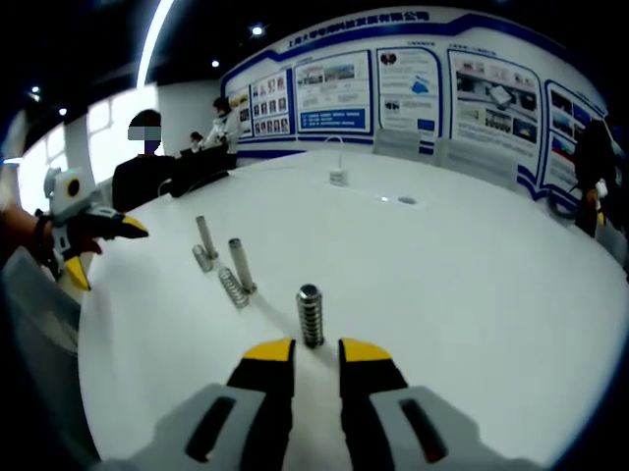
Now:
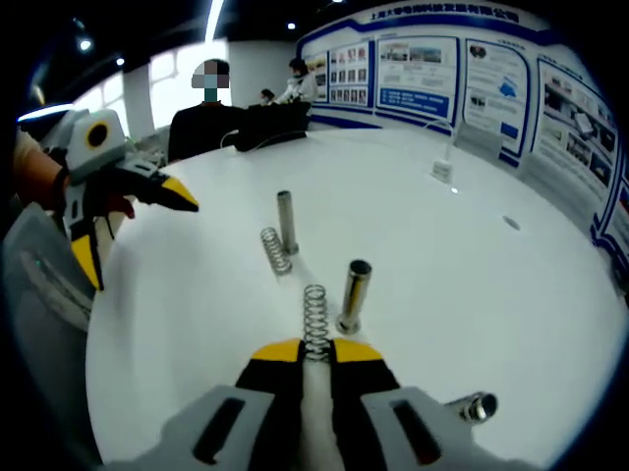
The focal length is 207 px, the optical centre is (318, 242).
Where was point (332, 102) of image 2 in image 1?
[257, 135]
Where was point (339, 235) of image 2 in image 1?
[248, 241]
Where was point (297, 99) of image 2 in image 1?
[223, 138]
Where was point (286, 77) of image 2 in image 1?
[212, 117]
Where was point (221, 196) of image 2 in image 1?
[165, 234]
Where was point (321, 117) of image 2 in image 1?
[248, 151]
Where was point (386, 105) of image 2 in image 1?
[307, 129]
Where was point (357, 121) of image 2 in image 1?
[281, 149]
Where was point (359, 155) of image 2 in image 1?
[271, 182]
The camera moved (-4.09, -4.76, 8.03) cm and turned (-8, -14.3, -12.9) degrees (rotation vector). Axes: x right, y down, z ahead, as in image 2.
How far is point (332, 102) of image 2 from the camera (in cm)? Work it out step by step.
In image 1: (257, 135)
Lens distortion: too large to triangulate
Depth ≈ 299.9 cm
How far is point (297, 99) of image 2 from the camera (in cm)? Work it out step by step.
In image 1: (223, 138)
Lens distortion: too large to triangulate
Depth ≈ 199.2 cm
